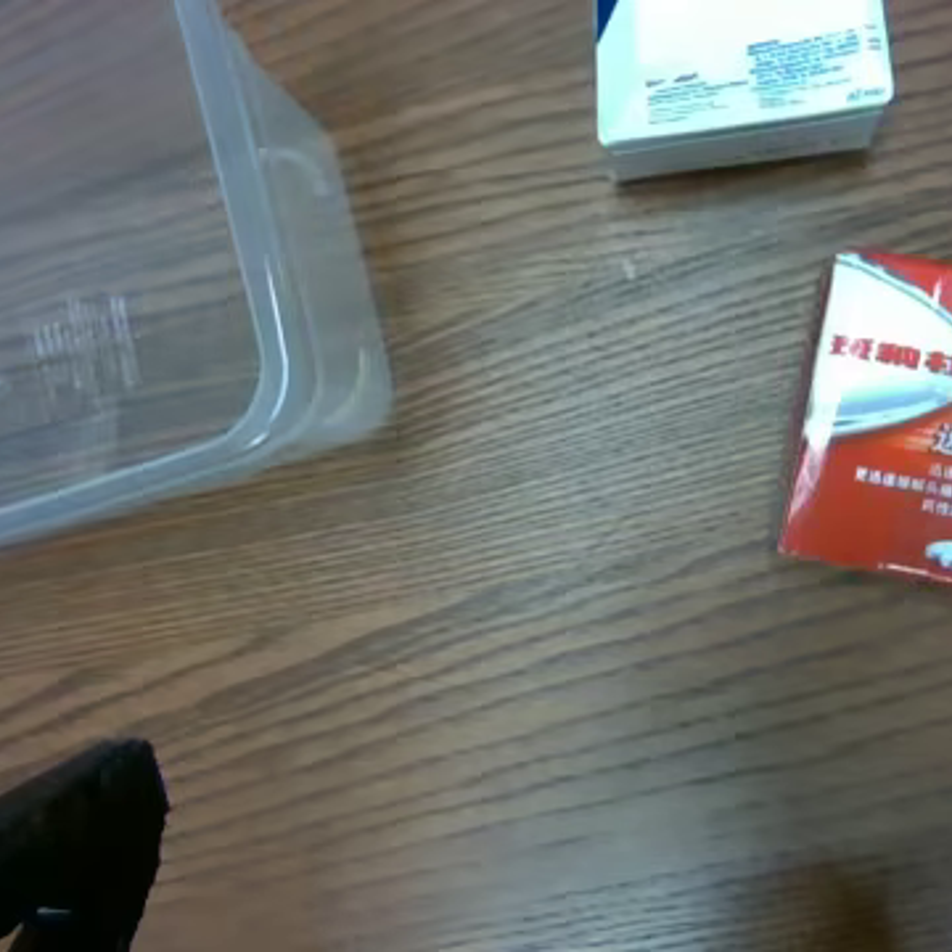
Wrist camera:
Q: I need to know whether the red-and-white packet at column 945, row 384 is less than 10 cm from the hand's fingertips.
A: Nope.
